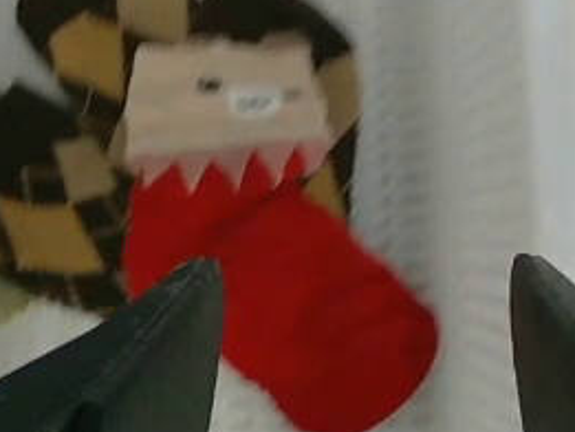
how far is point (x=261, y=82) from point (x=340, y=67) in real life
Reply in plain English.
Roughly 40 mm.

If you measured from the camera, would point (x=283, y=111) or point (x=177, y=42) be closer? Reply in plain English.
Point (x=283, y=111), by the look of it.

Could you estimate how far point (x=340, y=67) is from the camera? Reply in plain English.
Around 363 mm.

Not the pixel distance, the real one: how far is point (x=53, y=327) from point (x=62, y=366)? Reply in plain English.
It's about 308 mm.

So how far away from us is point (x=261, y=82) in this picture? Reply in plain English.
Depth: 343 mm.

